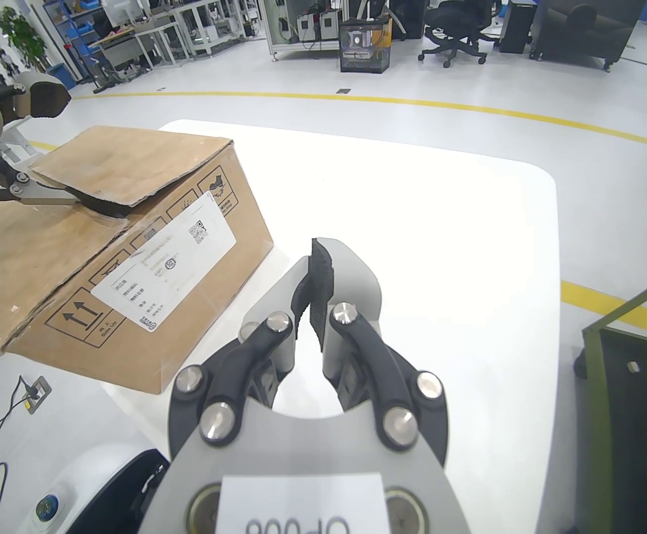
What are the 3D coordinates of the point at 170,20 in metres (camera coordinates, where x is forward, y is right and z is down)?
(3.555, -2.317, -3.847)

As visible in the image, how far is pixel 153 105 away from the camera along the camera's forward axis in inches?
109.27

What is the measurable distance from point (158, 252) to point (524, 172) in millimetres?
533

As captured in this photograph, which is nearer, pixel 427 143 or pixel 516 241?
pixel 516 241

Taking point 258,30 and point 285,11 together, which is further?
point 258,30

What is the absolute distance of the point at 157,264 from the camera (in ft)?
0.710

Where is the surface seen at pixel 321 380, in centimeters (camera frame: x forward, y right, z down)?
(25.0, 0.6, 12.4)

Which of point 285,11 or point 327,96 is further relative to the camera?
point 285,11

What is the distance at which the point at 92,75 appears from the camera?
3.731m

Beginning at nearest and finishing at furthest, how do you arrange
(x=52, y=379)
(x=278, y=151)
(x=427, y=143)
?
(x=278, y=151), (x=52, y=379), (x=427, y=143)

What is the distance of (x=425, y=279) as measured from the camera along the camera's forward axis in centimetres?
29.7

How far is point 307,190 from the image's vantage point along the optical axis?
0.433 metres

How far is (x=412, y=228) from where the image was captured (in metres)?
0.346

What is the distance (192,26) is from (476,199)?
541.6cm

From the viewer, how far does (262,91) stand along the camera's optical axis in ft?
8.130

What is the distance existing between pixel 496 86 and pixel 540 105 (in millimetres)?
423

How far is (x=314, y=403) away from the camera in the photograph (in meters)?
0.238

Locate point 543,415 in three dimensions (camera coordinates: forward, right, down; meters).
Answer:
(0.198, 0.206, 0.139)

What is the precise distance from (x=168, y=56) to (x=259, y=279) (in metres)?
5.522

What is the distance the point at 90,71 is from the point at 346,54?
4460 mm

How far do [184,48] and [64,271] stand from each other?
537.0cm

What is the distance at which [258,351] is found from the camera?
0.075m

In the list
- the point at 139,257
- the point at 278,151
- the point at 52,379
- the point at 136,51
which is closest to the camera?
the point at 139,257
